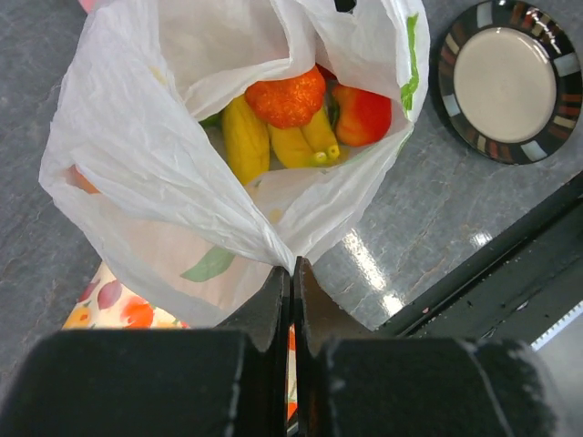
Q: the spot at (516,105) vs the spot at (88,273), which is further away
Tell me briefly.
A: The spot at (516,105).
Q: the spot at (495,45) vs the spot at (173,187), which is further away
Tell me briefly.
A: The spot at (495,45).
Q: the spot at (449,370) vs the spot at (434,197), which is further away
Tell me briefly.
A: The spot at (434,197).
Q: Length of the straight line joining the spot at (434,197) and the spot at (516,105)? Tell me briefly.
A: That's roughly 177 mm.
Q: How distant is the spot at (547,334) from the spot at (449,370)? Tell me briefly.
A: Somewhere around 587 mm.
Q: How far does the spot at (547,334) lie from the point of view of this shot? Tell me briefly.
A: Depth: 491 mm.
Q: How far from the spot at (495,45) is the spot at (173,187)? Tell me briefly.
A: Close to 523 mm.
